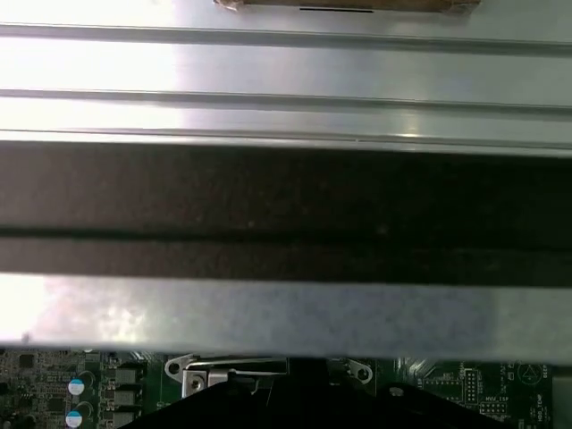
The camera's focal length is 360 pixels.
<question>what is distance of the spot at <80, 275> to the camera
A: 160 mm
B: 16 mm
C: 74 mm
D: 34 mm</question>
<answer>D</answer>
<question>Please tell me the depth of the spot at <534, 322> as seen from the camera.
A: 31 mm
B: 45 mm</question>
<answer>A</answer>
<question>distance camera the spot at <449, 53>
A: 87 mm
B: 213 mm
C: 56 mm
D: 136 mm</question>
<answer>B</answer>
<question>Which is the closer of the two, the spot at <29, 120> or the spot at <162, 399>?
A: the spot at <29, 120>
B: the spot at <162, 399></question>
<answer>B</answer>
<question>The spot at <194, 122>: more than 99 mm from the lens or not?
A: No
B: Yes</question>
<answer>B</answer>
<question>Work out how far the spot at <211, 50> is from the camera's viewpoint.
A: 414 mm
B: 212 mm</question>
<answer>B</answer>
